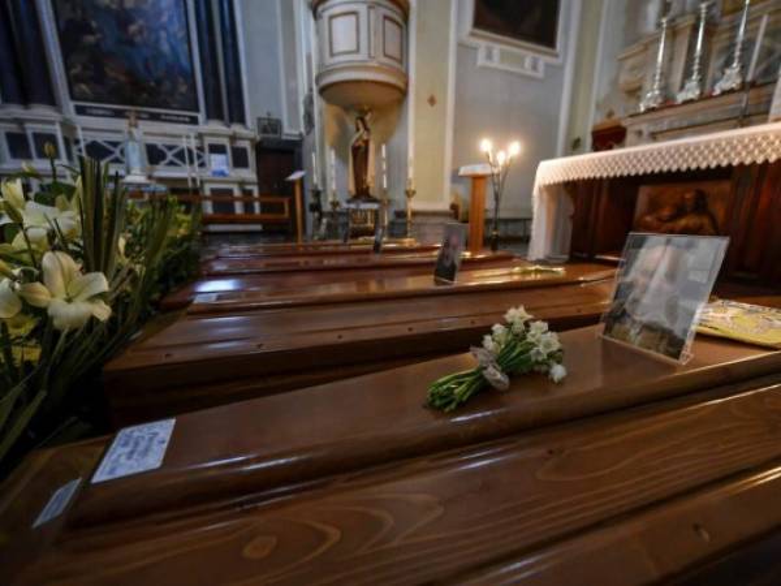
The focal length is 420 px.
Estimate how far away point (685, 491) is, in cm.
63.3
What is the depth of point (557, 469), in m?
0.650
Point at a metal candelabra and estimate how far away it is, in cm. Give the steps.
Location: (657, 73)
Endpoints: (651, 108), (667, 16)
Span in pixels = √((667 − 651)² + (108 − 16)²) = 93 px
Actual span ≈ 66.2 cm
Depth = focal length × actual span / span in pixels = 420 × 66.2 / 93 = 299.0 cm
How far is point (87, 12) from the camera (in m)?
3.981
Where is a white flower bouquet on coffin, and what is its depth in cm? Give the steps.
Location: (503, 361)
Endpoints: (428, 401), (553, 332)
Span in pixels = √((553 − 428)² + (401 − 332)²) = 143 px
Actual span ≈ 25.8 cm
Depth = focal length × actual span / span in pixels = 420 × 25.8 / 143 = 75.8 cm
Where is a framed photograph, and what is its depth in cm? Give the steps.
Location: (663, 291)
Endpoints: (633, 345), (693, 236)
Span in pixels = √((693 − 633)² + (345 − 236)²) = 124 px
Actual span ≈ 24.7 cm
Depth = focal length × actual span / span in pixels = 420 × 24.7 / 124 = 83.7 cm
